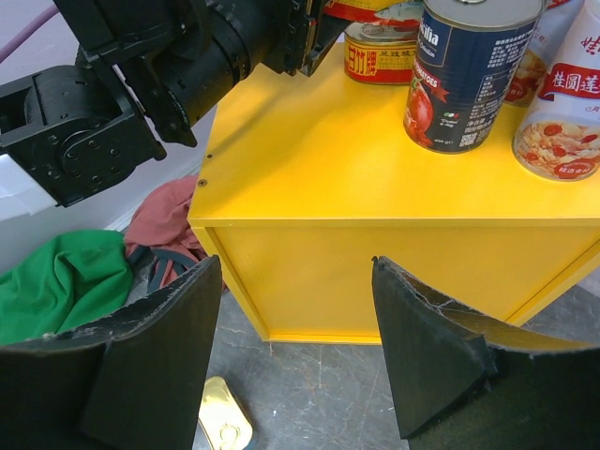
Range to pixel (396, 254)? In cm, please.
33.1 centimetres.
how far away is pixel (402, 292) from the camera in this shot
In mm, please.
106 millimetres.
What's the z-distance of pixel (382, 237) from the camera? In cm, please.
30.6 centimetres.
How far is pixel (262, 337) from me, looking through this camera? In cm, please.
55.9 centimetres.
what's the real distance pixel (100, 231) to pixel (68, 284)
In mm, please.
133 millimetres.
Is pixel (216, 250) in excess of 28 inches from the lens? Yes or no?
No.
